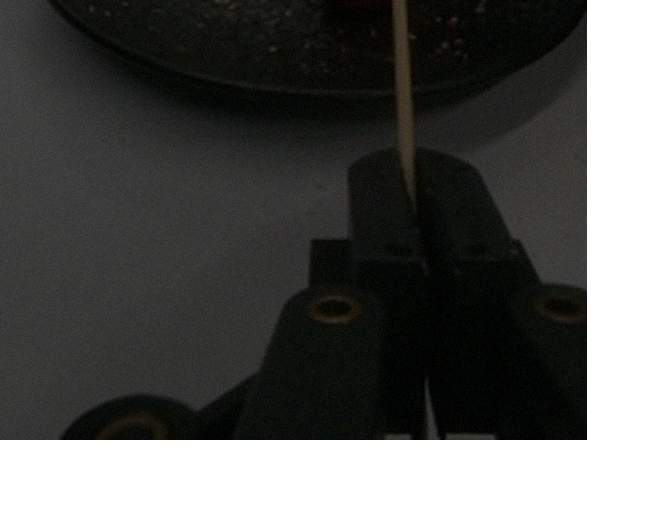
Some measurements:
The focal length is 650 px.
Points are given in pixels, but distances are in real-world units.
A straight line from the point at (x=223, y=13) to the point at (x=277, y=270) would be 10cm long.
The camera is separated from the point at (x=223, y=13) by 22cm.
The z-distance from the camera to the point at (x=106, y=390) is 15cm.
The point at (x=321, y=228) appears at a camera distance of 18cm.
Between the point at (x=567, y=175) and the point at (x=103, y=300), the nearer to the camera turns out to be the point at (x=103, y=300).
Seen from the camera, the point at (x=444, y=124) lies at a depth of 21cm.
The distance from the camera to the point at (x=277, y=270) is 17cm.
